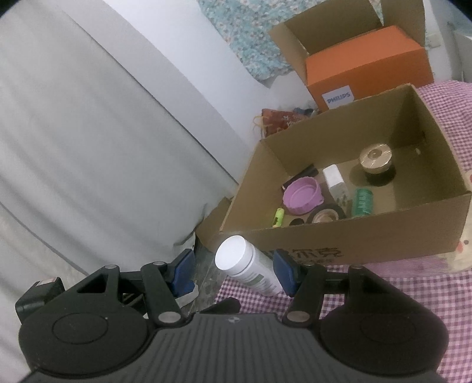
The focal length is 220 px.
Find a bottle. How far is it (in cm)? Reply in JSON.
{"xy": [245, 268], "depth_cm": 26.1}
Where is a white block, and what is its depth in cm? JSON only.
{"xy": [333, 177], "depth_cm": 31.3}
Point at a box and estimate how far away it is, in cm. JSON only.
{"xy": [354, 236], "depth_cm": 19.8}
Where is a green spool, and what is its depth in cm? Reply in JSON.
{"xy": [363, 202], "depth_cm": 26.4}
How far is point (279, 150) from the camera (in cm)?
41.6
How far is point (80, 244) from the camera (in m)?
0.812
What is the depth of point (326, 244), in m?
0.230
